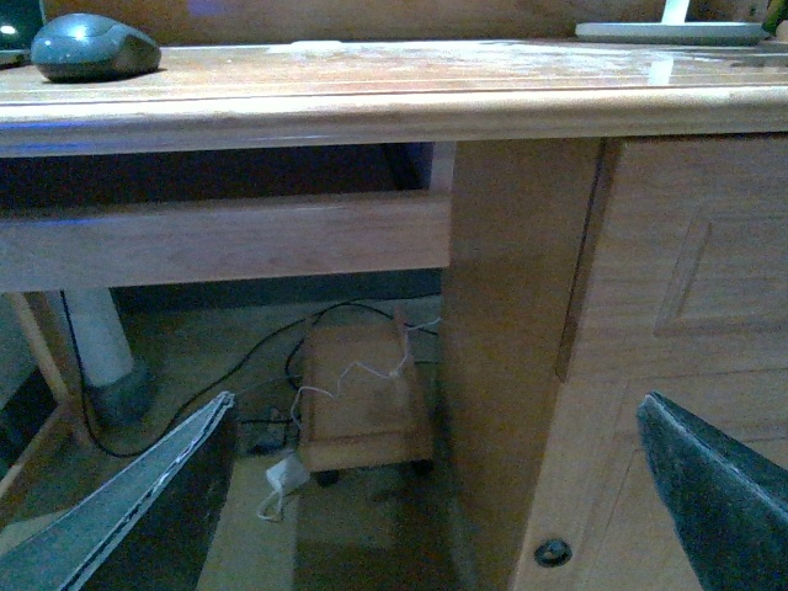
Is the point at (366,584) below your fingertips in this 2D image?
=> yes
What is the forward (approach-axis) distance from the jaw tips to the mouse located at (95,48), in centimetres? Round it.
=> about 29 centimetres
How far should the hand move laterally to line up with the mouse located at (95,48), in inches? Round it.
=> left 8 inches
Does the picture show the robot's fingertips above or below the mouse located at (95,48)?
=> below
